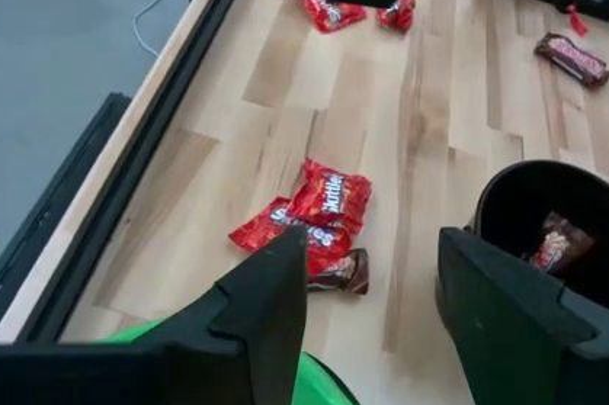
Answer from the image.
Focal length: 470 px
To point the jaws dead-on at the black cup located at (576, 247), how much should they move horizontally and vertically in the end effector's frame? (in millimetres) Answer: right: 185 millimetres, then down: 137 millimetres
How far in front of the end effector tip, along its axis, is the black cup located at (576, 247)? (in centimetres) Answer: about 23.6 centimetres
